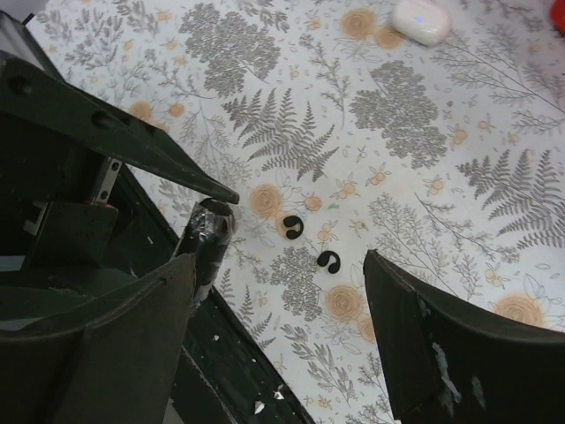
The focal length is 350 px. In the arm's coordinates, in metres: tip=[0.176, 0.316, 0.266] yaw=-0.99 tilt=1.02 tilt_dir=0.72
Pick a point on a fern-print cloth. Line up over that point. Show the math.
Fern-print cloth: pixel (412, 152)
Going straight down, the gripper lands at: (333, 261)
Offset right in the picture ≈ 0.089 m
Offset up in the picture ≈ 0.120 m
Picture right, in the arm's axes = (cos(yaw), sin(yaw)) = (cos(-0.99), sin(-0.99)) = (0.549, -0.836)
Picture up, in the arm's axes = (-sin(yaw), cos(yaw)) = (0.836, 0.549)
Move = offset right × picture right + offset up × picture up = 0.089 × (0.549, -0.836) + 0.120 × (0.836, 0.549) = (0.149, -0.009) m
Target = tip + move = (0.176, 0.316) + (0.149, -0.009) = (0.325, 0.307) m
Length of the move = √(0.149² + (-0.009)²) = 0.149 m
Lined up before the move (within 0.02 m)? 0.149 ≥ 0.02, so no
